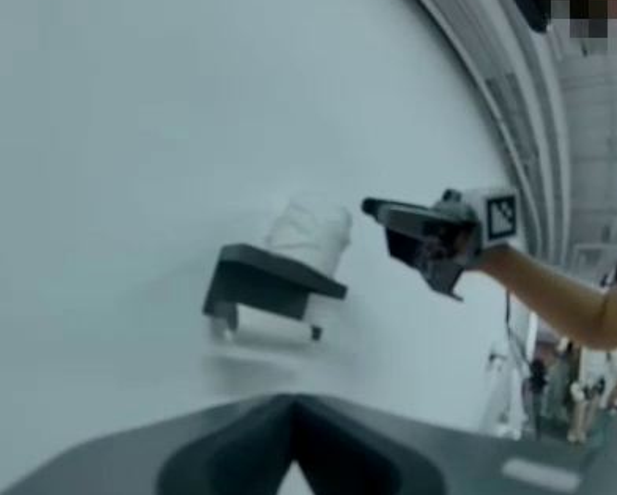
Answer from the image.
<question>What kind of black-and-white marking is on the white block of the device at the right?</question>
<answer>Fiducial</answer>
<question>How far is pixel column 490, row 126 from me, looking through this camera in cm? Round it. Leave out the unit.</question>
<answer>134</answer>
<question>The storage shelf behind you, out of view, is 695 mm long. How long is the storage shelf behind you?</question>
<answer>The storage shelf behind me is 695 mm long.</answer>
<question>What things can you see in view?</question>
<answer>I can see a white wall, a dark holder with a paper roll, a white bundle on its shelf, a person's arm with a hand-held gripper, and a cluttered background.</answer>
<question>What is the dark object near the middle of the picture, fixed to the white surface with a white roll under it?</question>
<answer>It is a dark toilet paper holder with a shelf on top.</answer>
